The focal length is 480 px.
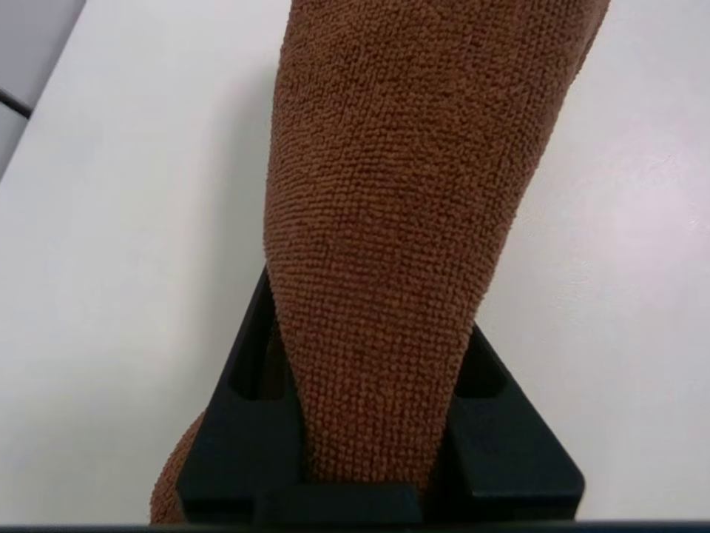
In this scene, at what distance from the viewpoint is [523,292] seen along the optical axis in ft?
0.52

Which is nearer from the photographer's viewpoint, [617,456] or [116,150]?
[617,456]

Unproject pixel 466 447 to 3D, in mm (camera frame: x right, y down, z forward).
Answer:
(16, 27, 73)

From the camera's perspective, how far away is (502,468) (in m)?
0.07

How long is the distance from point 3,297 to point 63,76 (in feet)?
0.30

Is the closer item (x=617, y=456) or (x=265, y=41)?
(x=617, y=456)

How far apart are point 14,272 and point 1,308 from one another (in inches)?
0.57

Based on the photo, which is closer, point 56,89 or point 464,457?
point 464,457

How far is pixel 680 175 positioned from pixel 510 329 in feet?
0.24

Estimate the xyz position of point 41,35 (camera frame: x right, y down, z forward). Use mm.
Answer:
(-120, -88, 170)

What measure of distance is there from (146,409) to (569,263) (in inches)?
5.90

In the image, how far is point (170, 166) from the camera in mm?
171

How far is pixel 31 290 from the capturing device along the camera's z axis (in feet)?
0.55

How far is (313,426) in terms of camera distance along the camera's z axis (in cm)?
7.4

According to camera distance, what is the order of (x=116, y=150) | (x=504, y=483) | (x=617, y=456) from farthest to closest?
(x=116, y=150) → (x=617, y=456) → (x=504, y=483)

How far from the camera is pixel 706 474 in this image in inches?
5.88

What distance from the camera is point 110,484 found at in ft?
0.52

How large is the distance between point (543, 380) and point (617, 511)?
42 millimetres

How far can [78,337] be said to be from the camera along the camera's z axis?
0.17 metres

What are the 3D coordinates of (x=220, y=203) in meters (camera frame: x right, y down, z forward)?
(-0.049, -0.023, 0.168)

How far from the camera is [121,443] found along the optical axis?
15.9cm

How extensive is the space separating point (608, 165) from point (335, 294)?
0.13m

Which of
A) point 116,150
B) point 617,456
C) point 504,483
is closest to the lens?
point 504,483
